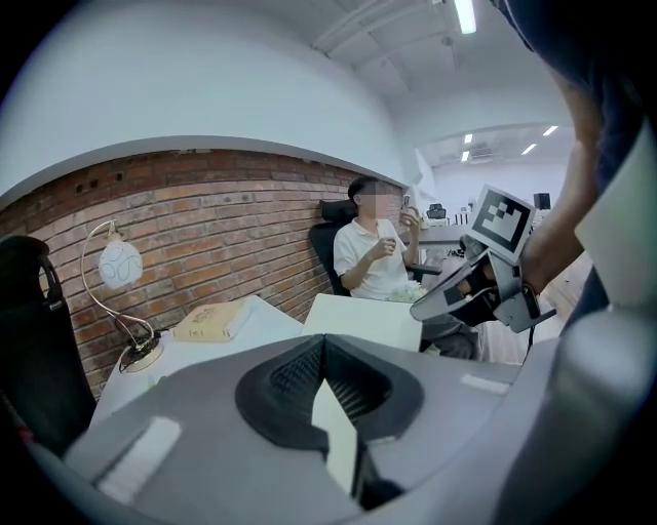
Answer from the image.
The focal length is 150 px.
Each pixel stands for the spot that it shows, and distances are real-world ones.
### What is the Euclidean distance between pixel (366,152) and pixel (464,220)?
~539.6cm

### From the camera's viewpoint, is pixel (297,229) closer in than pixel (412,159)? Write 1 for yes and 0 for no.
1

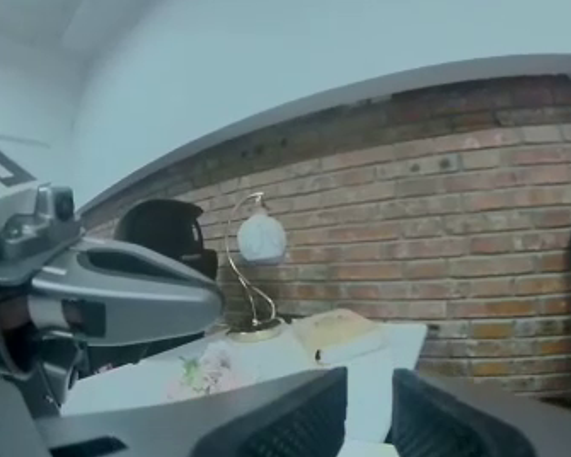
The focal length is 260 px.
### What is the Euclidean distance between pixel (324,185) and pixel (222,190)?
~48.3cm

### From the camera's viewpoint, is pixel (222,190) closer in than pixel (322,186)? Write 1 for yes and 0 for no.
0

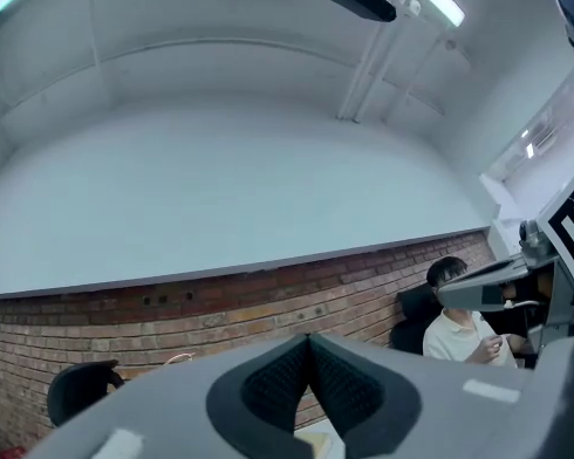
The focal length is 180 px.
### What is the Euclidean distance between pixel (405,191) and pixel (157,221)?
~161.2cm

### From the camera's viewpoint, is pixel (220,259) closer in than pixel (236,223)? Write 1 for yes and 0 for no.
1

